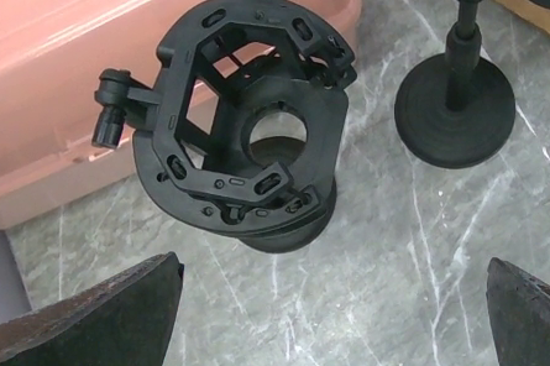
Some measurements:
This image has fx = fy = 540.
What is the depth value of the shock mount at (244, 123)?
26.2 cm
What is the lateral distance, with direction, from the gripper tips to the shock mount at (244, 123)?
4.9 cm to the left
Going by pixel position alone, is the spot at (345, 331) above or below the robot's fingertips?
below
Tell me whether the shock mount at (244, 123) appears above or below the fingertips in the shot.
above
